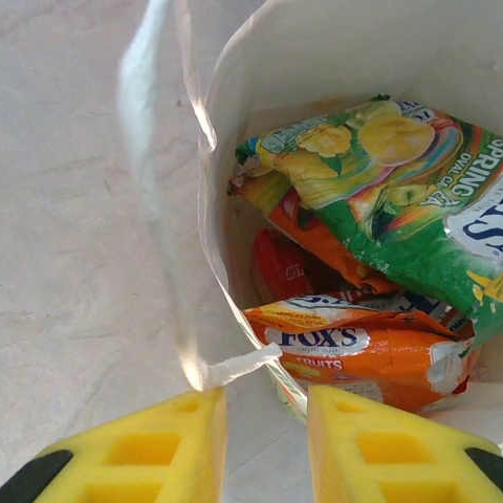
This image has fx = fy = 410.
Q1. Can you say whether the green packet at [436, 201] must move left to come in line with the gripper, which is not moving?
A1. yes

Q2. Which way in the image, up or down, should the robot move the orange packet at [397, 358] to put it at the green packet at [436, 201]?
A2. up

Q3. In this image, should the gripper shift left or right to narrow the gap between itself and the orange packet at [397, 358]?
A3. right

